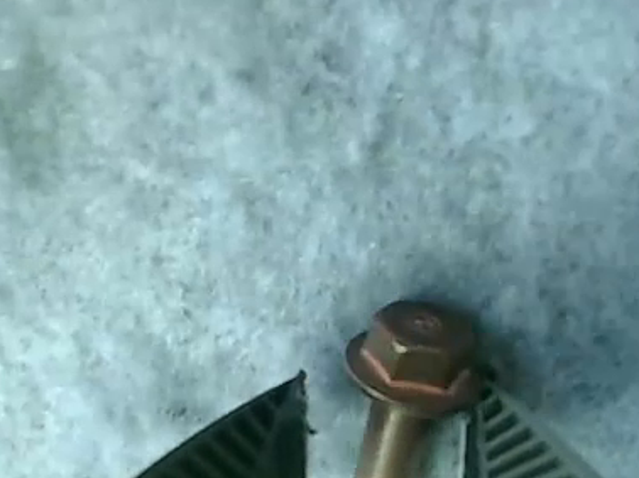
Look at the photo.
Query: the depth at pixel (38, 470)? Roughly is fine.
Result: 5 in.
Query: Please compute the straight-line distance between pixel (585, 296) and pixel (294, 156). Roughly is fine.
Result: 2 in.
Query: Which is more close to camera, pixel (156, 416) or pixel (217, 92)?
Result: Pixel (217, 92).
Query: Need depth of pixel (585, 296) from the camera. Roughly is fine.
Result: 5 in.
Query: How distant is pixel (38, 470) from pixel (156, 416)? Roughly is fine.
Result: 1 in.
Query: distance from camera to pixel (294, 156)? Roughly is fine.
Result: 4 in.
